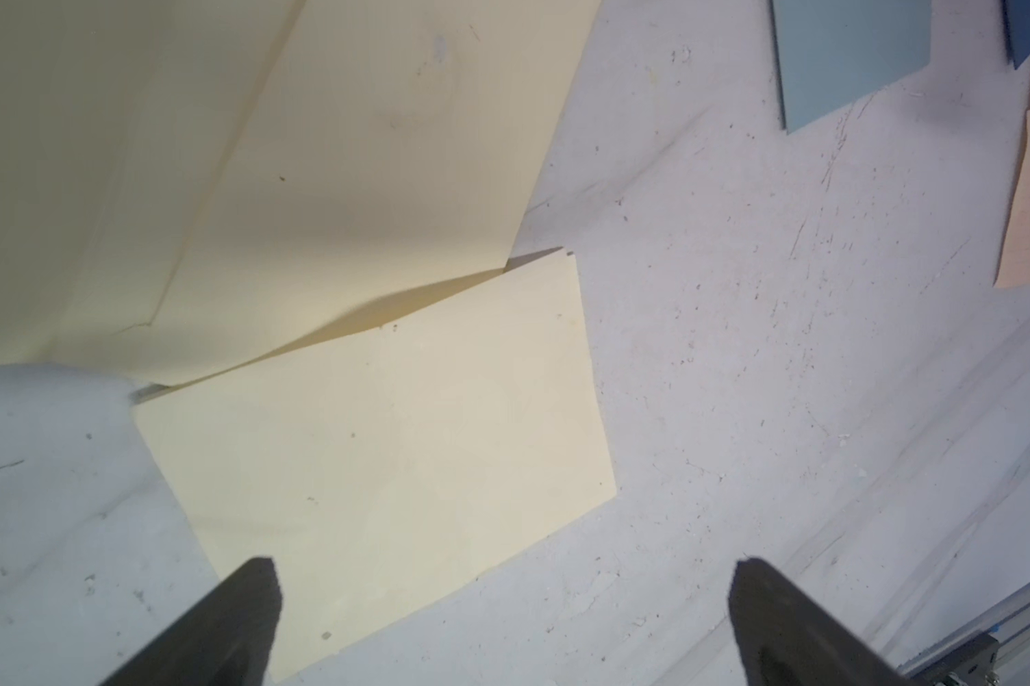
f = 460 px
- What's the actual width across the paper at (387, 456)?
- The width of the paper at (387, 456) is 5.7 inches.
- Quick one: depth of the paper at (387, 456)?
- The paper at (387, 456) appears at a camera distance of 6.4 inches.
